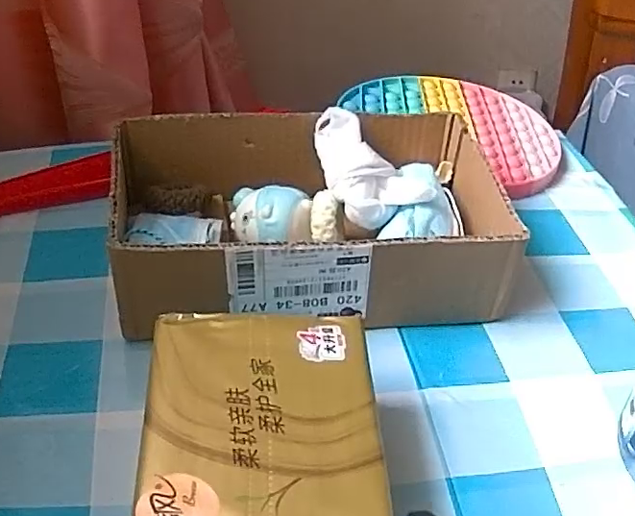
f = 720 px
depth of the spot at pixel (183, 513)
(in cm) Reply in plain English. The z-distance from the camera to the spot at pixel (183, 513) is 23.1 cm.
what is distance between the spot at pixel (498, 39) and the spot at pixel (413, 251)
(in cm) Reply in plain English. The Euclidean distance from the spot at pixel (498, 39) to the spot at pixel (413, 251) measures 105.1 cm.
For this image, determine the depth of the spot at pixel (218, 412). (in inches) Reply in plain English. The camera is separated from the spot at pixel (218, 412) by 10.6 in.
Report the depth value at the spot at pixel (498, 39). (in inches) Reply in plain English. The z-distance from the camera to the spot at pixel (498, 39) is 50.7 in.
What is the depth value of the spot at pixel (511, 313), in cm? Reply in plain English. The depth of the spot at pixel (511, 313) is 42.6 cm.
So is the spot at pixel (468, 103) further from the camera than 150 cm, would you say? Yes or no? No.
